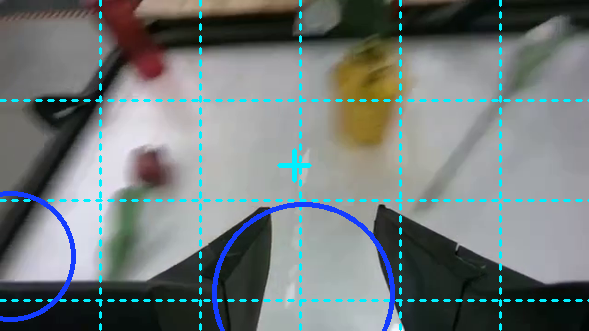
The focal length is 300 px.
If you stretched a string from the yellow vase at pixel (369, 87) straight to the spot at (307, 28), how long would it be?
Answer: 20.7 centimeters.
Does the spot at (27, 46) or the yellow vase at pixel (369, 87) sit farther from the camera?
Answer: The spot at (27, 46).
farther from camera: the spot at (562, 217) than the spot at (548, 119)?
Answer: No.
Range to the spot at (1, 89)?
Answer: 188.4 centimeters.
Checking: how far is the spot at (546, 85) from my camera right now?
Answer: 33.9 centimeters.
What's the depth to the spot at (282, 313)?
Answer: 24.5 centimeters.
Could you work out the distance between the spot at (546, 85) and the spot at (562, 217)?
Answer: 16.8 centimeters.
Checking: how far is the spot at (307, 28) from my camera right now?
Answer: 42.4 centimeters.
